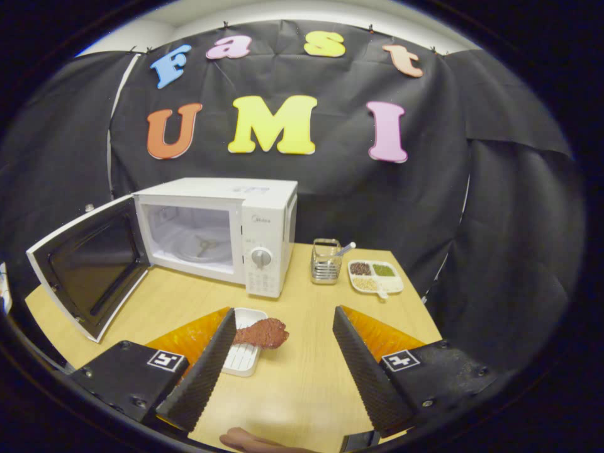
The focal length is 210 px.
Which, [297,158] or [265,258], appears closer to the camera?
[265,258]

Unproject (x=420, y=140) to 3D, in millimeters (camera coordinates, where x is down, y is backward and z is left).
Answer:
(-404, -662, -509)

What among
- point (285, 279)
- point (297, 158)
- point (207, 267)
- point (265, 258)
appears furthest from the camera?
point (297, 158)

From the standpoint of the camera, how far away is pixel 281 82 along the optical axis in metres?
0.627

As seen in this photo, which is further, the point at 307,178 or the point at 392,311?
the point at 307,178

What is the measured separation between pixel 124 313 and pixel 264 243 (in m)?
0.387

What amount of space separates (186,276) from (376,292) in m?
0.516

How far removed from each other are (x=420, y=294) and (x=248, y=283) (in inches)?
38.65

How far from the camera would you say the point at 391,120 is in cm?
64.4

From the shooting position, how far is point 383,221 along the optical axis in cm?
80.2

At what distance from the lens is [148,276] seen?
1.397ft

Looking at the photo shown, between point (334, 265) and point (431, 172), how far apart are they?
63.2 centimetres

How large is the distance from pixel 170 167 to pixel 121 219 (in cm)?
49.4

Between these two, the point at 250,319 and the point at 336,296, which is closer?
the point at 250,319

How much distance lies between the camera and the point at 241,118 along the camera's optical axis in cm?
68.7

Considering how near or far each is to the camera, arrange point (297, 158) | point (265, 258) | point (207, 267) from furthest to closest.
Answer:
point (297, 158)
point (207, 267)
point (265, 258)

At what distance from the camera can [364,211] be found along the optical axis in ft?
2.612

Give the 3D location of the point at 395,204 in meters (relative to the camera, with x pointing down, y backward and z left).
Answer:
(-0.103, -0.773, -0.393)

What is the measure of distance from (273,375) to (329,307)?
0.229m

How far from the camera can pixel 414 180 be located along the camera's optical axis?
0.727 m

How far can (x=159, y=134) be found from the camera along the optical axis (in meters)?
0.639

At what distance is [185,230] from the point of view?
2.061 feet

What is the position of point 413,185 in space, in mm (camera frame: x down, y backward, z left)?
(-195, -734, -472)
